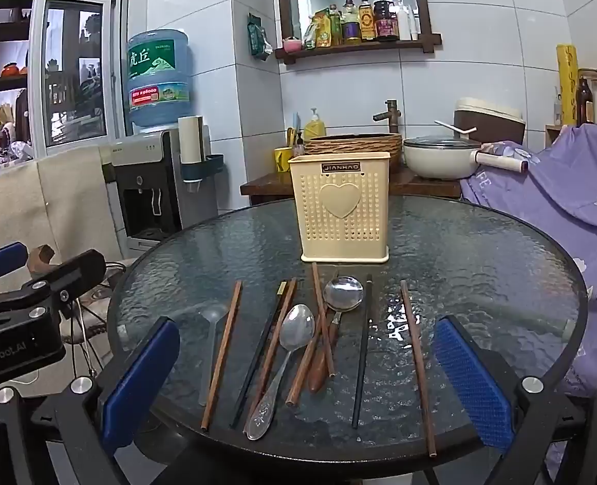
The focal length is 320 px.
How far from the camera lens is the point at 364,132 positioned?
4.543 feet

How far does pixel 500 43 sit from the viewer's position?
0.983m

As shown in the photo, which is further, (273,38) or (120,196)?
(273,38)

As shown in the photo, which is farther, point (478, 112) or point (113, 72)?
point (113, 72)

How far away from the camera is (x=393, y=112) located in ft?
4.011

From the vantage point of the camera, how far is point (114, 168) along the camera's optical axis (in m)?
1.103

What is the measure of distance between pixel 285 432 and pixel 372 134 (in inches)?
49.43

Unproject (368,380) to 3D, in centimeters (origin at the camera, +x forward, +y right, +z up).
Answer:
(24.9, 5.9, -11.9)

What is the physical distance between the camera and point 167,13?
1.072 metres

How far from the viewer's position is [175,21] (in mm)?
1077

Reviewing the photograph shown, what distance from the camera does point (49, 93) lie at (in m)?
0.841

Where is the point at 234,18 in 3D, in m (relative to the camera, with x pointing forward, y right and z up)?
(1.014, -0.262, 0.887)

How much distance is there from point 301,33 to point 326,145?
743 millimetres

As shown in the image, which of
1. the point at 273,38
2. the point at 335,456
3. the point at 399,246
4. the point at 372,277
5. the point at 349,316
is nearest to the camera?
the point at 335,456

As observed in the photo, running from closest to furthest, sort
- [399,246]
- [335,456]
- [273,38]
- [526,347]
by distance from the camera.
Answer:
[335,456]
[526,347]
[399,246]
[273,38]

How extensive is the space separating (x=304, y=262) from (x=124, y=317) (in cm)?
28.0

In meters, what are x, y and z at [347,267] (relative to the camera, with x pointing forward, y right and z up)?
(0.459, 0.072, -0.037)

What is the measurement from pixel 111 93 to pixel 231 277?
1.171m

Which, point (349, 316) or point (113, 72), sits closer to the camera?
point (349, 316)

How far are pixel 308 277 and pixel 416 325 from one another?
0.177m

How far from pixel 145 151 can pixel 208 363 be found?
38.11 inches

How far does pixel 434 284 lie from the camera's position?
38.5 centimetres

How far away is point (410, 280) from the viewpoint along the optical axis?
40.3 cm
